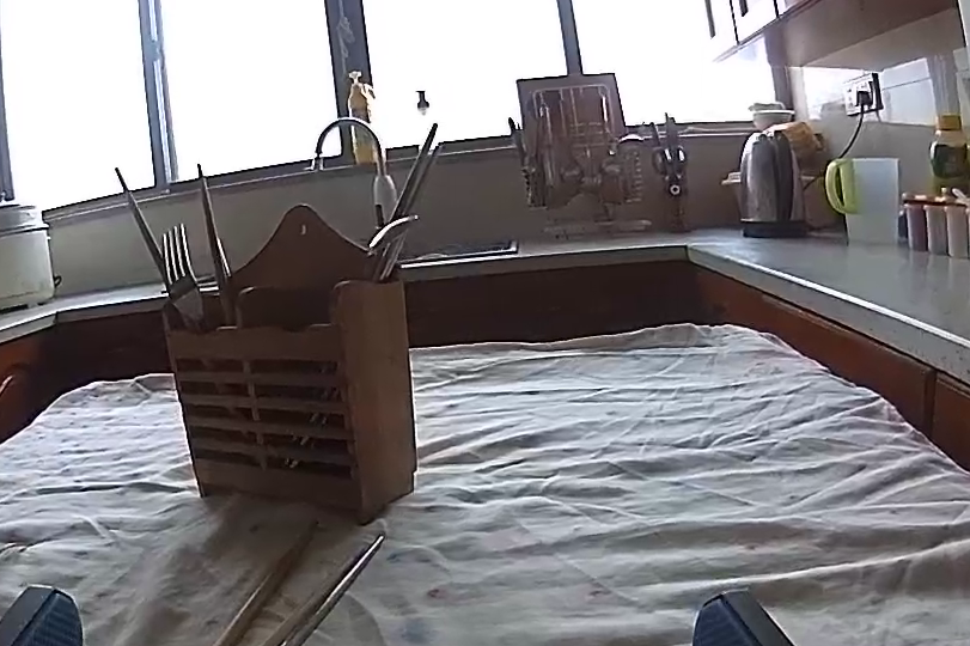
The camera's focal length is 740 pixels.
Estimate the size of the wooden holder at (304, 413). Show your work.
True span ≈ 18.4 cm
Edge pixels: (279, 228), (300, 500)
Apparent span = √((300 - 279)² + (500 - 228)²) = 273 px
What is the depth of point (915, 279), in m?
0.716
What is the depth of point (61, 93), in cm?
231.0
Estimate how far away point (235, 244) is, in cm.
213.2
